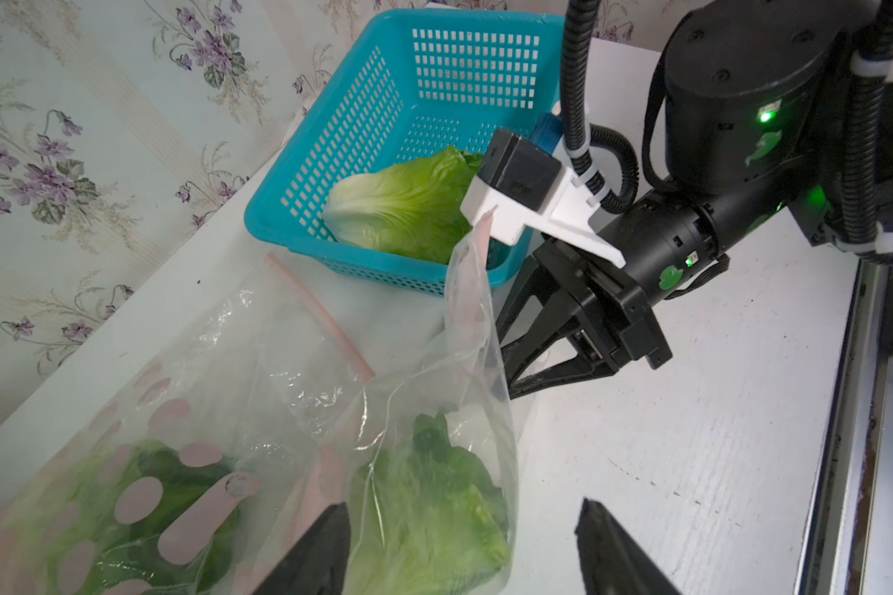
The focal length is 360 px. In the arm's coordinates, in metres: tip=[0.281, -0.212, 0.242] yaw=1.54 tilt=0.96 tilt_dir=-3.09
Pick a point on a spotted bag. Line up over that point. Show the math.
Spotted bag: at (207, 344)
Going straight down, the gripper lands at: (500, 522)
Gap right in the image ≈ -0.312 m
Gap up in the image ≈ 0.162 m
Image right, in the arm's axes = (cos(yaw), sin(yaw)) = (cos(1.54), sin(1.54)) = (0.031, 1.000)
Image up, in the arm's axes = (-sin(yaw), cos(yaw)) = (-1.000, 0.031)
Move = gap right × image right + gap up × image up = -0.312 × (0.031, 1.000) + 0.162 × (-1.000, 0.031) = (-0.172, -0.307) m
Target = tip + move = (0.281, -0.212) + (-0.172, -0.307) = (0.109, -0.519) m
Length of the move = √((-0.172)² + (-0.307)²) = 0.352 m
Lined up to begin with (within 0.02 m)? 0.352 ≥ 0.02, so no
